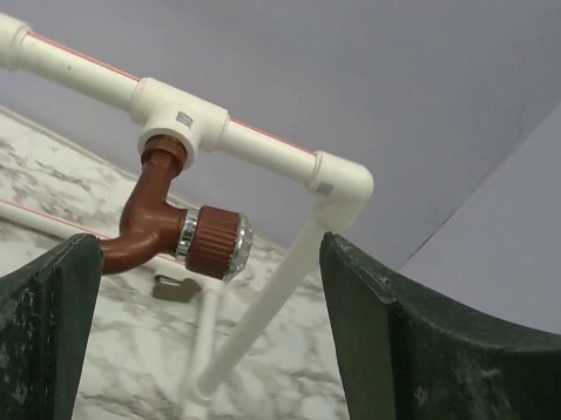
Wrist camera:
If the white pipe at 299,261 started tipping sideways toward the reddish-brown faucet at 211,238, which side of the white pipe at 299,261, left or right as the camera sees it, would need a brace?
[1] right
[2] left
2
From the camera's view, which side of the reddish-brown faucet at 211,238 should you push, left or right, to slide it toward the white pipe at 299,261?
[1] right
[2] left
2
